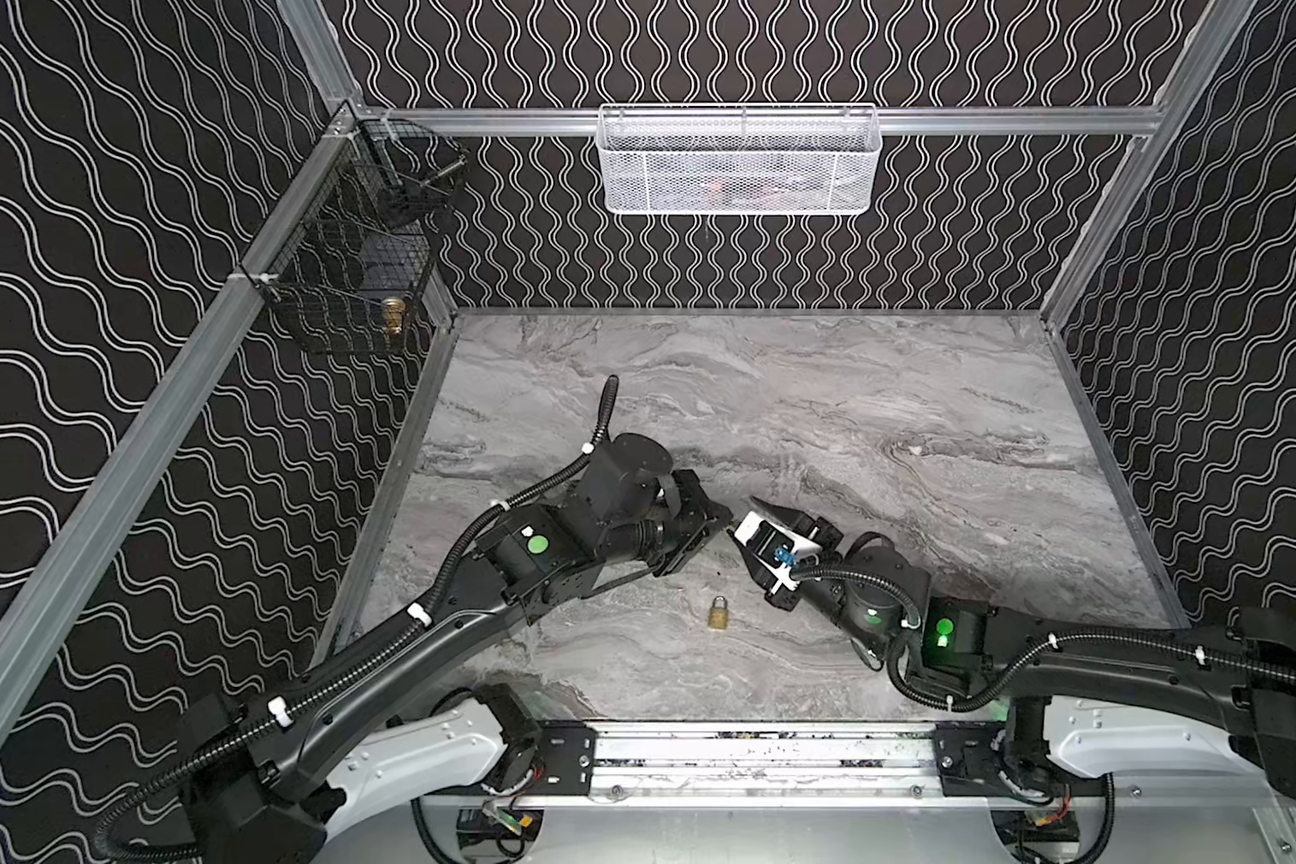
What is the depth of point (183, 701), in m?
0.652
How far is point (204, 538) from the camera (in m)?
0.690
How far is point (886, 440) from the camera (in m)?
1.045
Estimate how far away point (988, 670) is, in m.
0.538
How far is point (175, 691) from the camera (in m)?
0.643
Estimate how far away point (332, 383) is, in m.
0.907
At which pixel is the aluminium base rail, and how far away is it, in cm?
(682, 766), 76.8 cm
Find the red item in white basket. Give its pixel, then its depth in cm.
(719, 185), 97.1 cm
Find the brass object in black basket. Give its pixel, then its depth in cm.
(393, 305), 82.3 cm
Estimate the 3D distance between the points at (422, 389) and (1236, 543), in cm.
126.4
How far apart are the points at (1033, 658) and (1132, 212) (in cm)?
83.2
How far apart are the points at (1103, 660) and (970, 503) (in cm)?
49.2
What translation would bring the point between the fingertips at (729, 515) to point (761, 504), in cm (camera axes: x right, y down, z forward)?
3.5, -1.8, -2.6
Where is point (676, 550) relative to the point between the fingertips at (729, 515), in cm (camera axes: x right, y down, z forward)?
-5.5, 1.7, -8.5
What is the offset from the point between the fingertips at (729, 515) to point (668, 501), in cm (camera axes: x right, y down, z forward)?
-6.3, -3.1, -8.3
